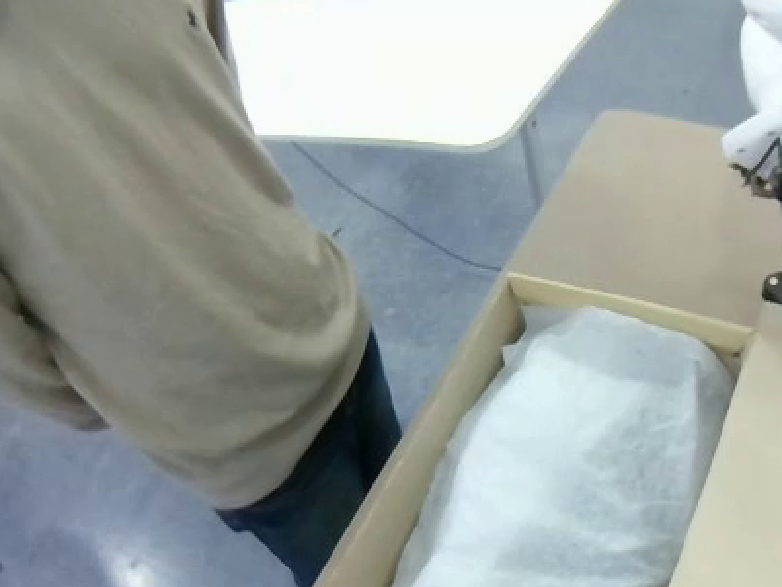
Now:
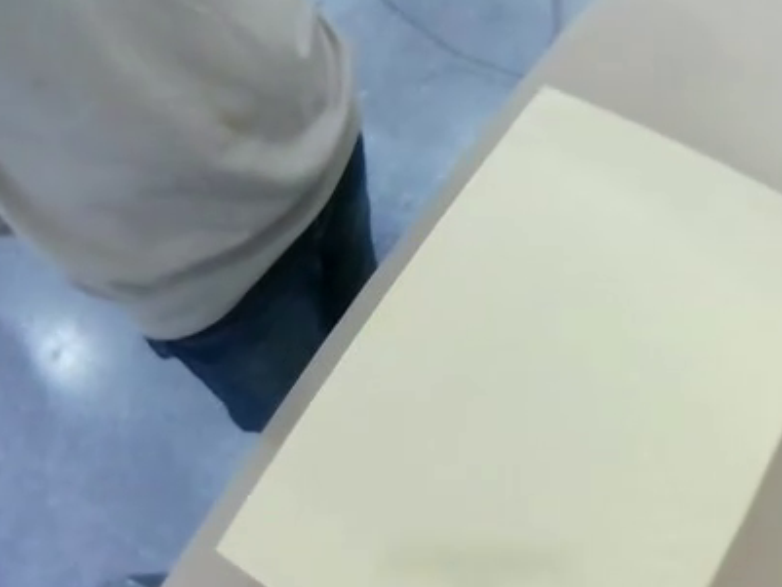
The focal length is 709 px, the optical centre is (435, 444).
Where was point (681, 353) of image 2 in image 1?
[624, 441]
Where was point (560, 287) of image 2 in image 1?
[530, 410]
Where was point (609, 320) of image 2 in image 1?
[568, 427]
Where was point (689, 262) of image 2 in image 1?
[624, 376]
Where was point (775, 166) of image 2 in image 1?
[710, 297]
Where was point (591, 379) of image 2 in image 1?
[559, 469]
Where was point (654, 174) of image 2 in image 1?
[592, 318]
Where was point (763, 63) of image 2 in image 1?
[693, 215]
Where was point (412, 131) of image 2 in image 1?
[438, 336]
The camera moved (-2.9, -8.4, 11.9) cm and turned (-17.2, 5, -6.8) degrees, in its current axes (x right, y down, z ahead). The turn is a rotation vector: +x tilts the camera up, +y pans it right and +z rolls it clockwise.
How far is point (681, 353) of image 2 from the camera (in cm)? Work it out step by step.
In image 1: (624, 441)
Lens distortion: too large to triangulate
Depth ≈ 34.4 cm
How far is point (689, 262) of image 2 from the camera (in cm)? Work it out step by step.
In image 1: (624, 376)
Lens distortion: too large to triangulate
Depth ≈ 35.6 cm
